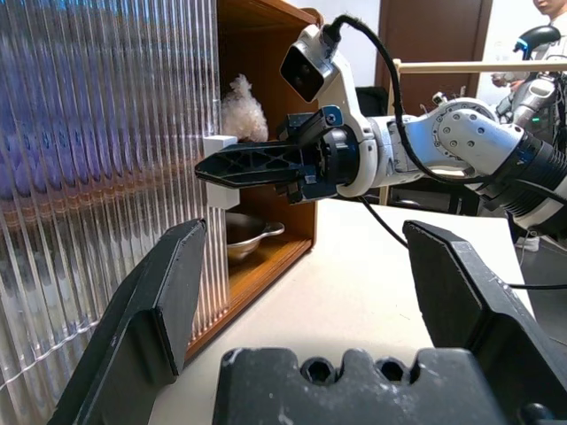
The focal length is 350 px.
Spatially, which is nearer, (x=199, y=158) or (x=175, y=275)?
(x=175, y=275)

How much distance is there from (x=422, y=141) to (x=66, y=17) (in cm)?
26.2

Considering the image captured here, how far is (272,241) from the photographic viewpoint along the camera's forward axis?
0.52 metres

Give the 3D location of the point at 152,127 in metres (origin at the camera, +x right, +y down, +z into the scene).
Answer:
(-0.087, -0.057, 0.230)

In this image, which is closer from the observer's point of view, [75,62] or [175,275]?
[175,275]

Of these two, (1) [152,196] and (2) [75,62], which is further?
(1) [152,196]

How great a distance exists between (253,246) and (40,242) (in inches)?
11.65

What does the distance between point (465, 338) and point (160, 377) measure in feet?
0.21

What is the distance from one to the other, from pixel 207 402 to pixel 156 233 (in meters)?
0.14

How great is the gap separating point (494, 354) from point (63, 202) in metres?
0.20

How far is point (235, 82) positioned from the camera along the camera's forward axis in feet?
1.30

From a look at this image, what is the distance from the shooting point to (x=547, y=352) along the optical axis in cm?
6.1

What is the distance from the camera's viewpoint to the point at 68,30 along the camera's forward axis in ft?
0.56

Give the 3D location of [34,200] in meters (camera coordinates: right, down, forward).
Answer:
(-0.126, -0.006, 0.173)

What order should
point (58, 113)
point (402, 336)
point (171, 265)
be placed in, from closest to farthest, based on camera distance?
point (171, 265), point (58, 113), point (402, 336)

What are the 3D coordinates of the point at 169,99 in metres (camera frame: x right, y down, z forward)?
(-0.079, -0.078, 0.238)

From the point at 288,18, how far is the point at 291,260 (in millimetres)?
292

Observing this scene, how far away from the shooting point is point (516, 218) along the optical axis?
0.29m

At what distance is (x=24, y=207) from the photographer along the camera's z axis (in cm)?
16.9

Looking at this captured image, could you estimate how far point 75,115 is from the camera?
7.22 inches

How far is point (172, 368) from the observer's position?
76 mm

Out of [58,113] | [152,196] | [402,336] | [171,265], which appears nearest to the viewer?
[171,265]

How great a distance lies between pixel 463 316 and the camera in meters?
0.07
